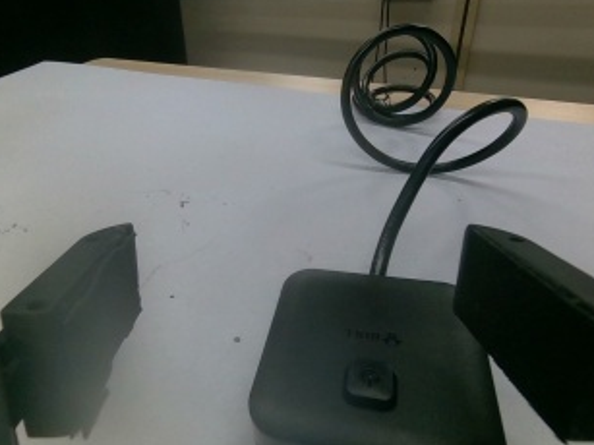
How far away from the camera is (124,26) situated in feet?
3.804

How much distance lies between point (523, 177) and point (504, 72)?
123.2 centimetres

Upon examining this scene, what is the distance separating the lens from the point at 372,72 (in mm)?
393

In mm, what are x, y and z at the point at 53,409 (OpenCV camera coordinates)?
(-39, 30, 63)

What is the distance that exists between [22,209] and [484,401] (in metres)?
0.305

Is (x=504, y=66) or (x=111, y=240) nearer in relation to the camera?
(x=111, y=240)

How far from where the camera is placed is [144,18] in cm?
121.9

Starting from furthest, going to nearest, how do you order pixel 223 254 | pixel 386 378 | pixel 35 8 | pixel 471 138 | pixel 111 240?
pixel 35 8 → pixel 471 138 → pixel 223 254 → pixel 386 378 → pixel 111 240

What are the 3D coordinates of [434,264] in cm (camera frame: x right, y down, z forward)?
(7.1, 2.2, 22.6)

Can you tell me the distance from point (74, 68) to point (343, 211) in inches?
20.31

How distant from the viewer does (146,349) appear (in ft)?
0.614

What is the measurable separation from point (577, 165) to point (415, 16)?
1226mm

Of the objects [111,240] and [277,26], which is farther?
[277,26]

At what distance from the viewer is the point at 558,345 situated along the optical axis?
73 mm

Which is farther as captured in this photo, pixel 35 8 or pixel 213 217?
pixel 35 8

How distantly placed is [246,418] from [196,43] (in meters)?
1.819

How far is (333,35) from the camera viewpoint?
4.847ft

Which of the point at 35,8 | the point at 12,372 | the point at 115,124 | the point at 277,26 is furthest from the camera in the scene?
the point at 277,26

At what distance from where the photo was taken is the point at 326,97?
16.82 inches

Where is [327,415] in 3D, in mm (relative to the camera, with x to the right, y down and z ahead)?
(7, 46, 103)

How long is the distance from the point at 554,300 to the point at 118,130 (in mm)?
393

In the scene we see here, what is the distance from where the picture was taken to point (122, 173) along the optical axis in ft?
1.052

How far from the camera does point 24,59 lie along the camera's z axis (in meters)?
0.907
